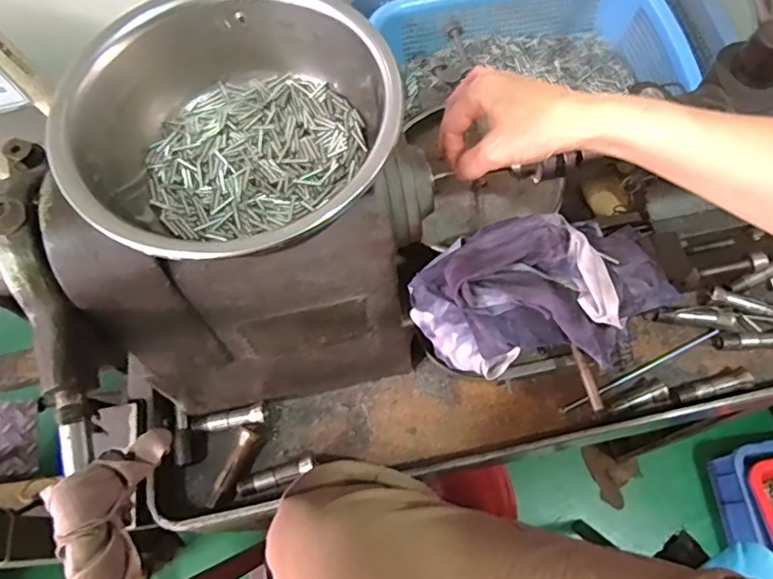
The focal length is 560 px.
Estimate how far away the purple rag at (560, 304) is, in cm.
38.5
